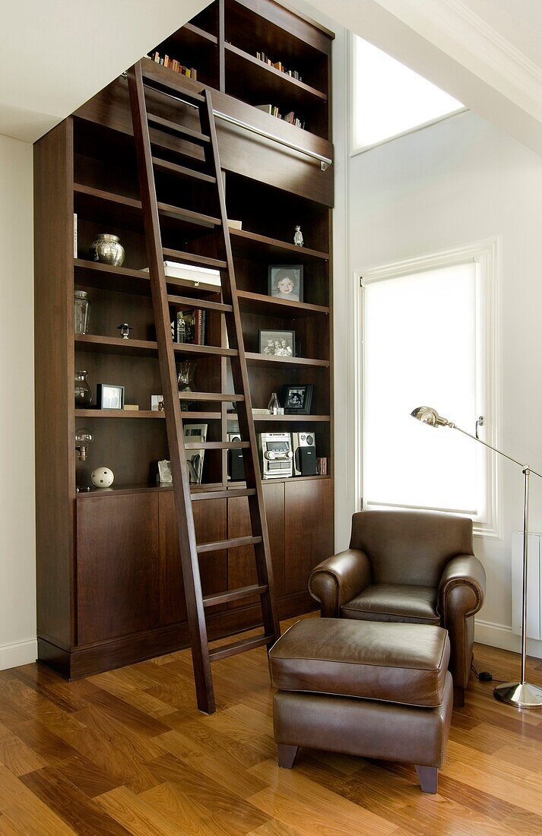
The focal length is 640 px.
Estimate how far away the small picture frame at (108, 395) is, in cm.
345.3
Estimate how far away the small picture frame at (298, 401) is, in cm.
440.6
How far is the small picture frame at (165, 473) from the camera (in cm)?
362.5
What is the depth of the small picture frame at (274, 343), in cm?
434.4
